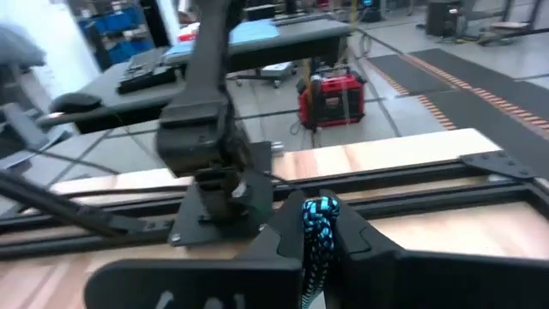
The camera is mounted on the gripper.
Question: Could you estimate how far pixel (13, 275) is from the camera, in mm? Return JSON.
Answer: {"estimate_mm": 346}

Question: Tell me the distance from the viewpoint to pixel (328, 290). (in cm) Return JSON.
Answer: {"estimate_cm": 8.0}

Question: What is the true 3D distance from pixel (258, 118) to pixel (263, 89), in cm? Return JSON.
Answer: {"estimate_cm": 74.0}

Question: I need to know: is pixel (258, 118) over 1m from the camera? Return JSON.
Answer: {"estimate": true}

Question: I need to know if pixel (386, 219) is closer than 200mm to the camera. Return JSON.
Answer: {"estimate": false}

